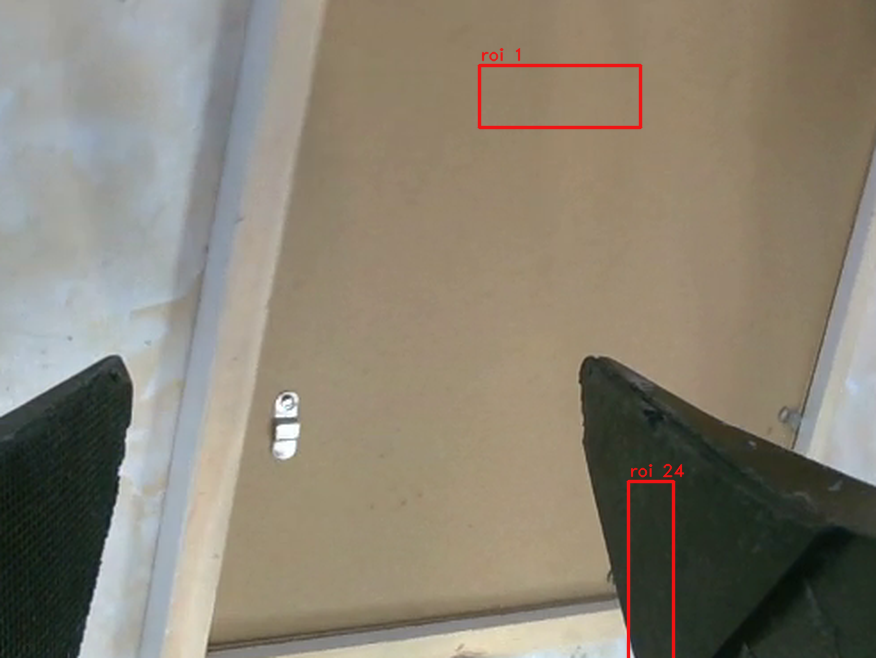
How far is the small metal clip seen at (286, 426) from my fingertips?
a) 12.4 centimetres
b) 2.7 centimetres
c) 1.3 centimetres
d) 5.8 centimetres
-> a)
